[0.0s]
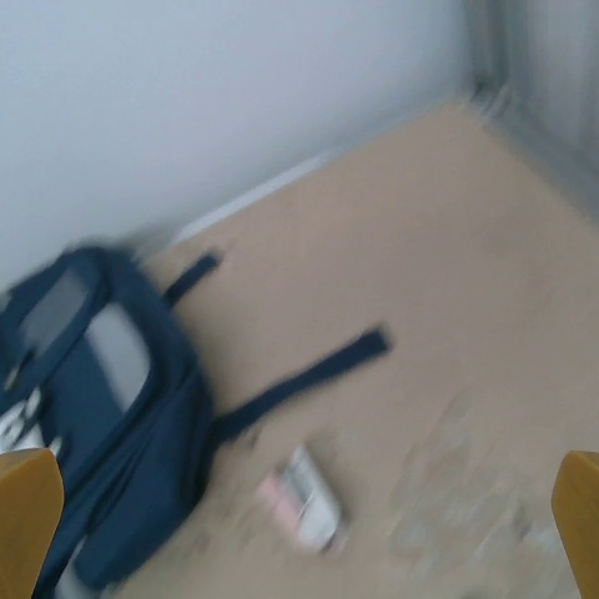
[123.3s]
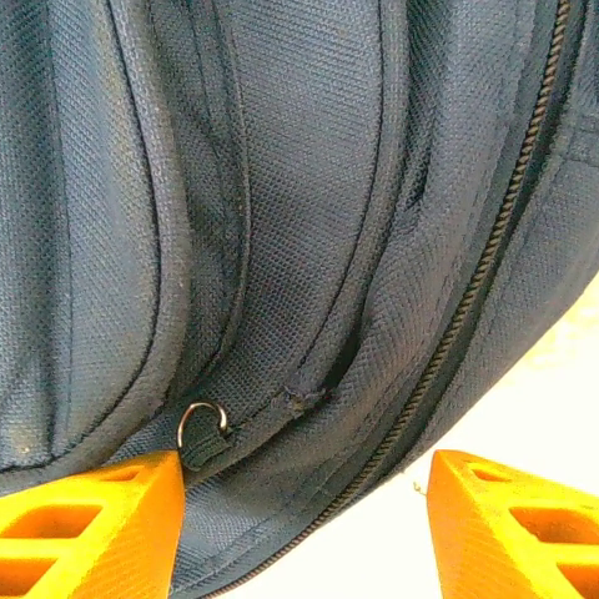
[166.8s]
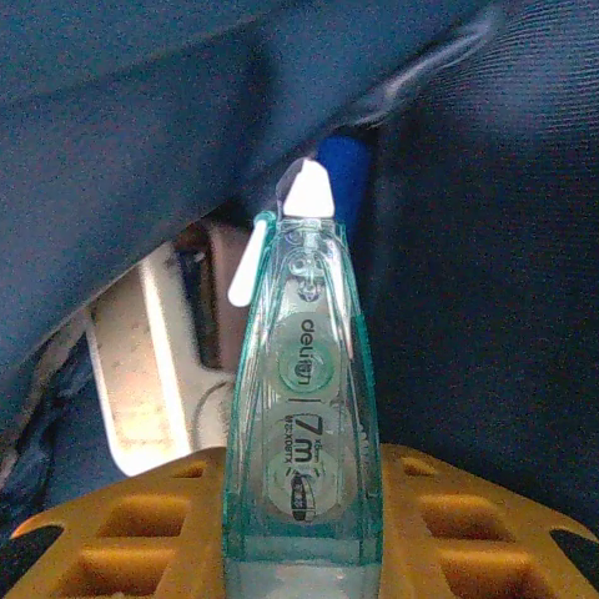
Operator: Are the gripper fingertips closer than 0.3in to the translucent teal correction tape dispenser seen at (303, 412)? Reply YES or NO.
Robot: NO
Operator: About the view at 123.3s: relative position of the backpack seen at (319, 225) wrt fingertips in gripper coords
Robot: right by 0.0in, then up by 1.8in, then forward by 0.7in
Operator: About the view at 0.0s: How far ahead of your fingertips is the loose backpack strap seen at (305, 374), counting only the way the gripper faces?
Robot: about 10.2in
